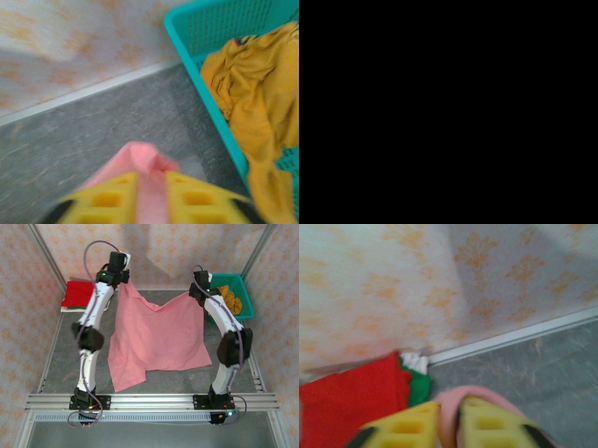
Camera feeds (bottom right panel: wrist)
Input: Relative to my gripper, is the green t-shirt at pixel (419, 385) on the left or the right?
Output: That's left.
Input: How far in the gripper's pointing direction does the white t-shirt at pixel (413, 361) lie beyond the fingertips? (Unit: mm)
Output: Close to 284 millimetres.
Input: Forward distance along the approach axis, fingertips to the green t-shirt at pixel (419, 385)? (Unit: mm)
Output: That'd be 233 millimetres.
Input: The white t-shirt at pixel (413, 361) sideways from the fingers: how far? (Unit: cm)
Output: About 8.0 centimetres to the left.
